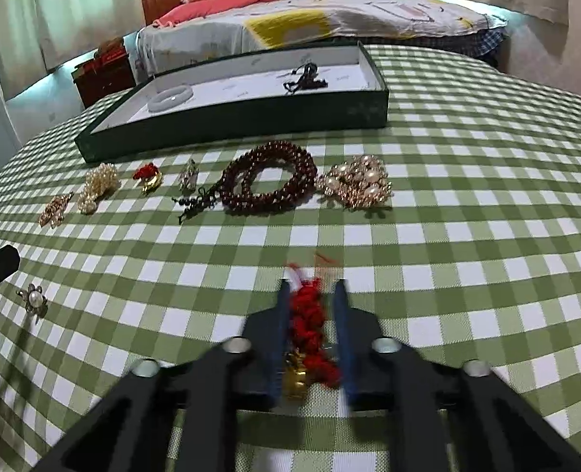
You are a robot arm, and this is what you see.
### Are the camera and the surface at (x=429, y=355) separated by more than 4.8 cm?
Yes.

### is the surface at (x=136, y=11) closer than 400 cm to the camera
Yes.

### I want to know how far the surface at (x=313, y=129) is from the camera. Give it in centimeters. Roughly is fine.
Roughly 24 cm.

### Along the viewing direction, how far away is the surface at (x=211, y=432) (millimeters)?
Roughly 51 mm.

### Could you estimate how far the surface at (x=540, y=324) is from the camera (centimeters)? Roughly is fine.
Roughly 10 cm.

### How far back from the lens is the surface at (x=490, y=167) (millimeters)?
Roughly 180 mm.

